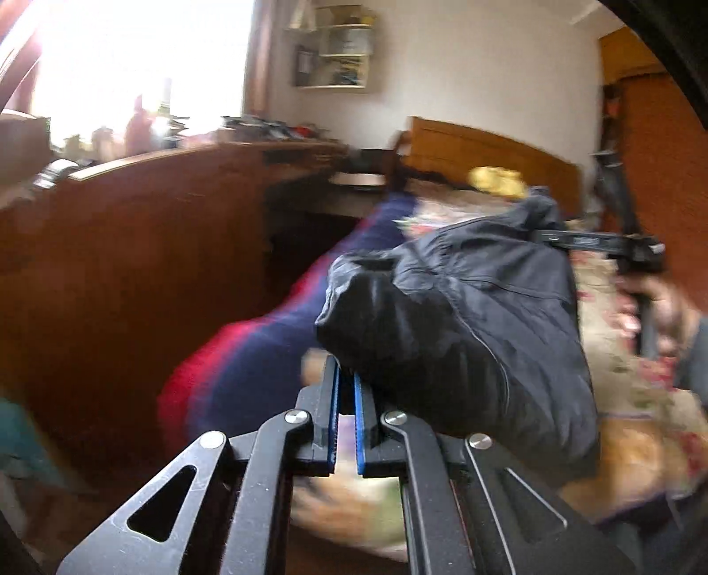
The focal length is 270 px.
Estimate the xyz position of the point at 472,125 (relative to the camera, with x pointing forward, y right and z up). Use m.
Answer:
(1.526, 0.913, 1.250)

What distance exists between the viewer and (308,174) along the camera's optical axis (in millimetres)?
1332

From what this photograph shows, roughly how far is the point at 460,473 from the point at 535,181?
84.67 inches

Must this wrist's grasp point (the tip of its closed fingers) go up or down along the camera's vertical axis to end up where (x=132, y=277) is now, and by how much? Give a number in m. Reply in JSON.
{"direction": "up", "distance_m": 0.084}

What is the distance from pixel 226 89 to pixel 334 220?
40.34 inches

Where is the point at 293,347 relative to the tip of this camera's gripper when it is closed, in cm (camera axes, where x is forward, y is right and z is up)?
(14.8, -5.5, -1.7)

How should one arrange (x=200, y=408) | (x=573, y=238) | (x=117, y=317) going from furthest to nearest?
(x=117, y=317)
(x=573, y=238)
(x=200, y=408)

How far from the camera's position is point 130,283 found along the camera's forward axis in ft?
1.604

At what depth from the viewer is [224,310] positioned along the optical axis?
2.891ft

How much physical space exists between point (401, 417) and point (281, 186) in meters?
1.222

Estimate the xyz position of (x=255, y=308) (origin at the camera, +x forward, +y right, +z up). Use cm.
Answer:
(108.3, -37.6, -4.3)

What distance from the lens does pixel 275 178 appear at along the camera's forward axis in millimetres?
1038

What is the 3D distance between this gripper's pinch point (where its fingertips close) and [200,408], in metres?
0.165

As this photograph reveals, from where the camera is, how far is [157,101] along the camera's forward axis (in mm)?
599

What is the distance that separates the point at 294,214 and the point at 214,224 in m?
0.542

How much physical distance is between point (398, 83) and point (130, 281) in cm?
203.2

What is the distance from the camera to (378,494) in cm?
18.2

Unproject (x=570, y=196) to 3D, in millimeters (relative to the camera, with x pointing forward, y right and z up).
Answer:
(1433, 1691, 768)

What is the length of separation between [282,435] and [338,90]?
6.984 feet

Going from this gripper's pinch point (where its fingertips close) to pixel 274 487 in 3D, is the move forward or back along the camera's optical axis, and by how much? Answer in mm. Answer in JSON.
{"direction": "back", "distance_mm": 79}

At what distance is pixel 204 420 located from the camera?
19.9 centimetres

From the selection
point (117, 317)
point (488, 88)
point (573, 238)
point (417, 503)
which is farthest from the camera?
point (488, 88)

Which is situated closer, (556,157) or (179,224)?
(179,224)

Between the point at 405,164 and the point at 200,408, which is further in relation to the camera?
the point at 405,164

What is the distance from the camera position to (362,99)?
5.353 ft

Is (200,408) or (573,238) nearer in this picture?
(200,408)

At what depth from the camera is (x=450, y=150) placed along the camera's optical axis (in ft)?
5.244
